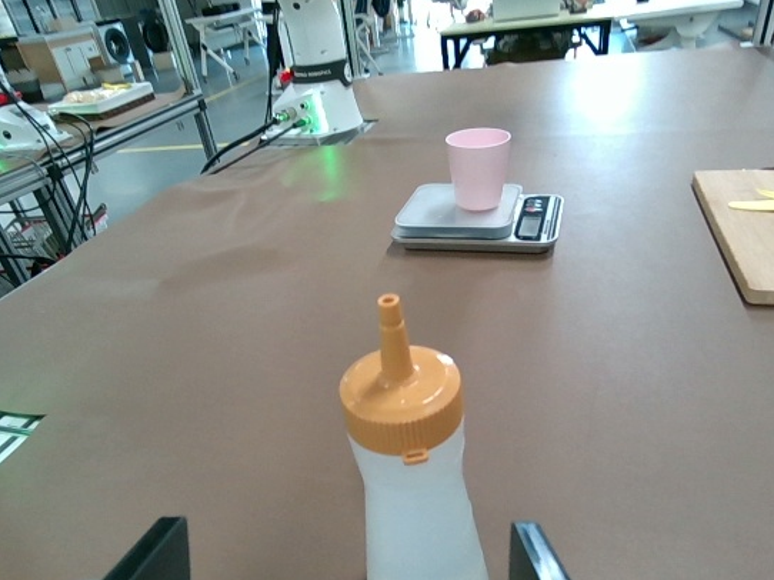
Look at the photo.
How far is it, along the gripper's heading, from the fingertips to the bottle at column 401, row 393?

About 0.068 m.

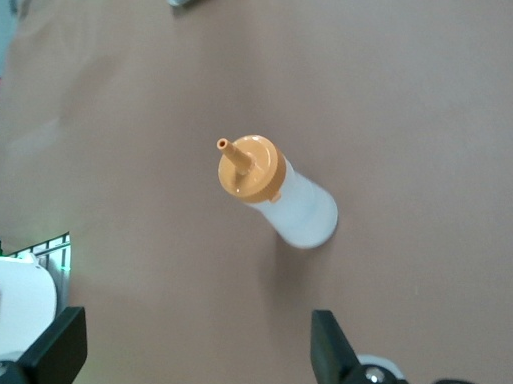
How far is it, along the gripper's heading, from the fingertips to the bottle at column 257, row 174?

About 0.141 m.

